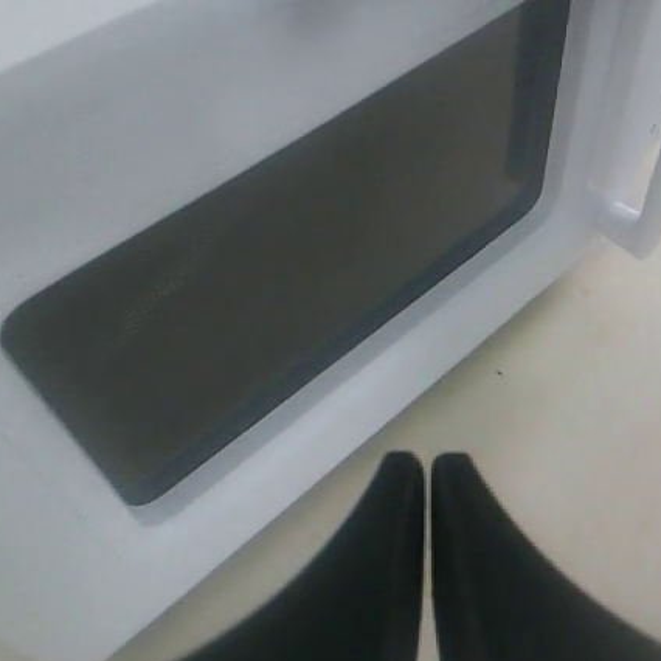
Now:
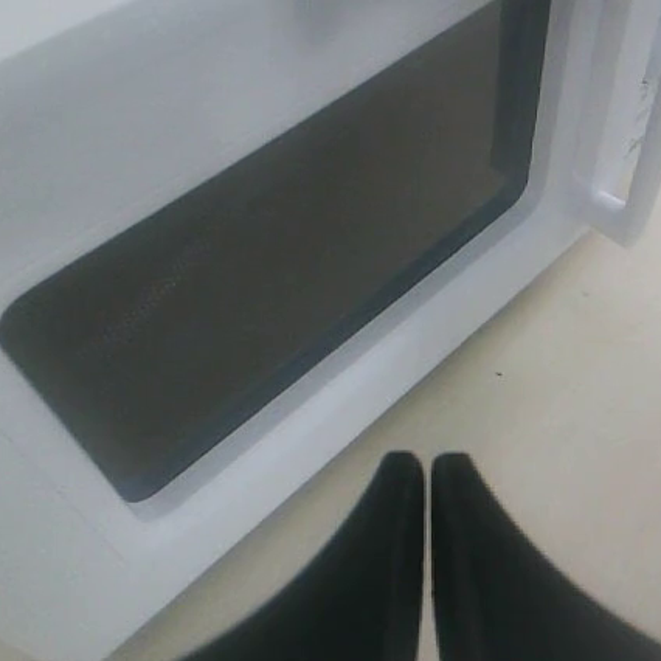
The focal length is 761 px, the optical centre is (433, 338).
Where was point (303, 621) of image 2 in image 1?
on the gripper
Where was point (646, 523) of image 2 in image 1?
[647, 522]
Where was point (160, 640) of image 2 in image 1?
[165, 638]
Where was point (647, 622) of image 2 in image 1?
[649, 620]
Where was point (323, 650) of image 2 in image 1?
on the gripper
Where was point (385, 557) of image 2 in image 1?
on the gripper
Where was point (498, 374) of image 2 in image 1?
[500, 373]
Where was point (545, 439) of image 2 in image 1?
[547, 438]
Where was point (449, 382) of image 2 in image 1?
[451, 381]
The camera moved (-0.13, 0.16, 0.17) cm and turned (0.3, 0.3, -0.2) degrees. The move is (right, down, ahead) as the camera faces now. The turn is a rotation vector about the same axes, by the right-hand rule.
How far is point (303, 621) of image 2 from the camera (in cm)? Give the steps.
In image 1: it moves with the camera, so can't triangulate
Depth ≈ 6.9 cm
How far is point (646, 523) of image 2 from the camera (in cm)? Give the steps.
In image 1: (647, 522)
Lens distortion: small
Corrected for the turn = (647, 522) rotated by (-0.3, -0.3, 0.2) degrees = (642, 527)
Disparity in x = 642 − 646 = -4 px, too small to triangulate
Depth ≈ 36.8 cm
